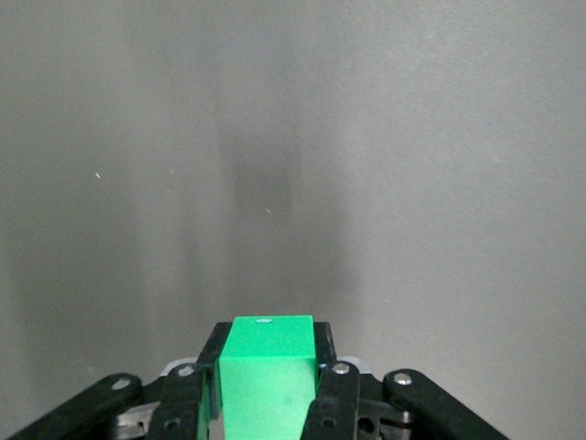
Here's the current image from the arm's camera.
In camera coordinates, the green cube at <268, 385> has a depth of 12.1 centimeters.
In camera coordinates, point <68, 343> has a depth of 27.2 centimeters.
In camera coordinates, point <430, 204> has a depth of 21.6 centimeters.
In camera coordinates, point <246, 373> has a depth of 12.1 centimeters.
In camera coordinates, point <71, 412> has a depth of 9.7 centimeters.
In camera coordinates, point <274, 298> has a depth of 24.2 centimeters.
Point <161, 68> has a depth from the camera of 22.2 centimeters.
